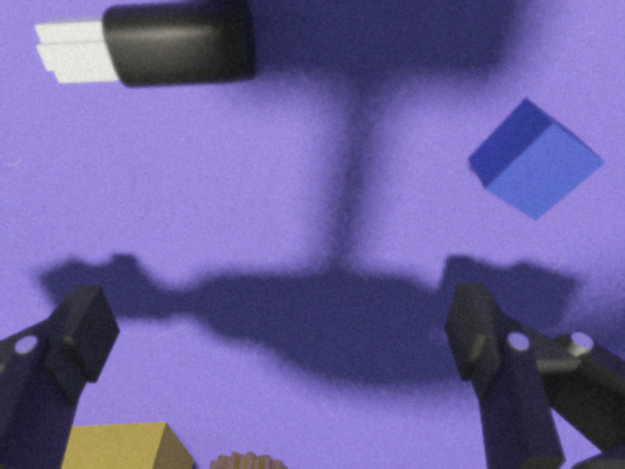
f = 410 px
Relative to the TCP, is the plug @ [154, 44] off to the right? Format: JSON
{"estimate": false}

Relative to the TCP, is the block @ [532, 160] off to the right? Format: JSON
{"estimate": true}

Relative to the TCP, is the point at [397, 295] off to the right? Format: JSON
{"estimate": true}

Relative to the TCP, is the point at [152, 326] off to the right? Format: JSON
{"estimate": false}

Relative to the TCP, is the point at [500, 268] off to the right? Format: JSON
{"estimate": true}

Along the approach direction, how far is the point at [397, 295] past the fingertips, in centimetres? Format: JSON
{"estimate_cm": 1.8}

